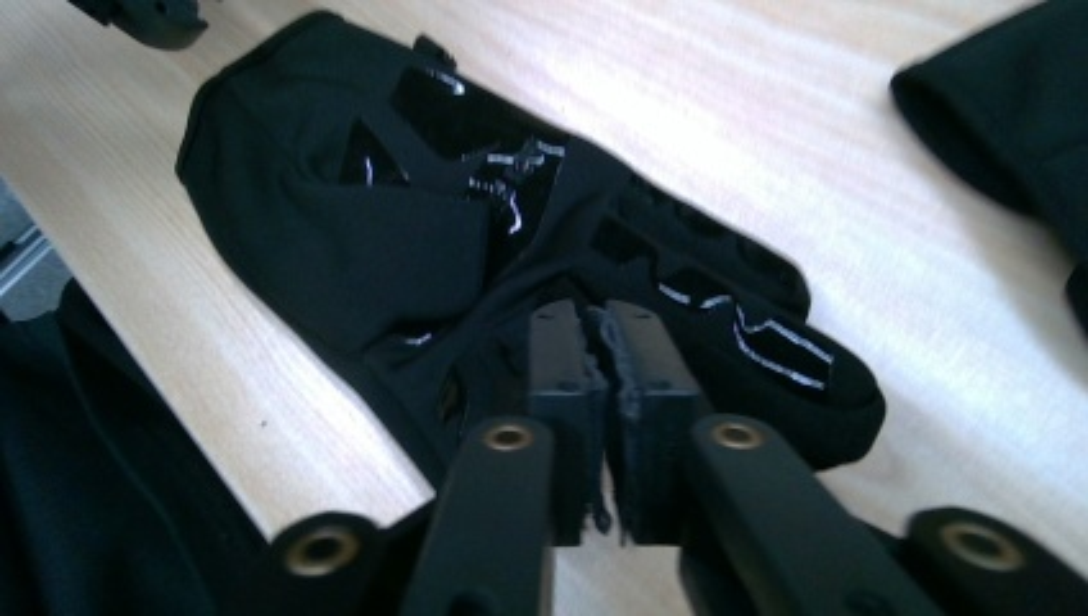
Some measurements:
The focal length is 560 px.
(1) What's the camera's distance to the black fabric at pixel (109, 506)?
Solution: 18.5 centimetres
